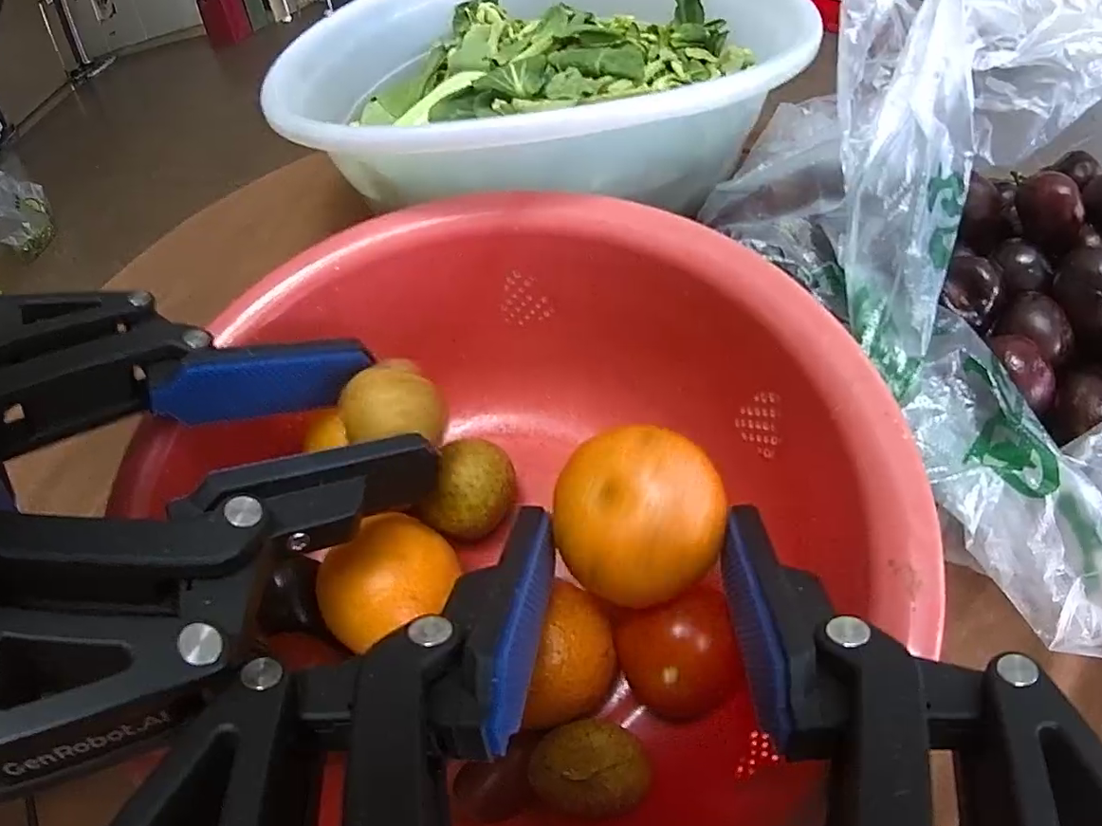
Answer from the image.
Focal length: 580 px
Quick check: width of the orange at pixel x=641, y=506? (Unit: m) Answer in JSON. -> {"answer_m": 0.034}
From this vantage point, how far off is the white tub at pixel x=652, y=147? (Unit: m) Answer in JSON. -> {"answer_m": 0.166}
